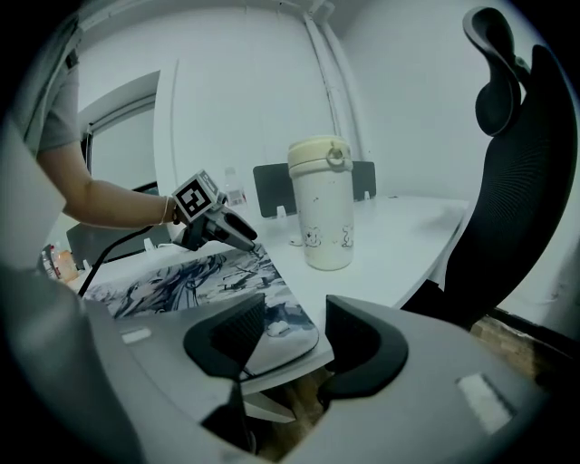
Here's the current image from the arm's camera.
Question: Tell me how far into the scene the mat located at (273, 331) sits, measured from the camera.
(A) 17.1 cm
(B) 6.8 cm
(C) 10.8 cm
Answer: (C)

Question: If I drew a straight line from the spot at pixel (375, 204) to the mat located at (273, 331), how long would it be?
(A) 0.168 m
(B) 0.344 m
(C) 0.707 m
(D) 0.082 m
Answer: (C)

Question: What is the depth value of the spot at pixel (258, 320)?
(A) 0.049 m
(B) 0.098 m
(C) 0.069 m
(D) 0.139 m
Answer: (B)

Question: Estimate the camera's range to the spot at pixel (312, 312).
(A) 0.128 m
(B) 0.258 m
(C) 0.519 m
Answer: (A)

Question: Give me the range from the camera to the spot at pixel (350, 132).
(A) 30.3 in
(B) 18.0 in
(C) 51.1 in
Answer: (A)

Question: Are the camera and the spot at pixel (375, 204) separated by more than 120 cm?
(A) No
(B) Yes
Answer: (A)

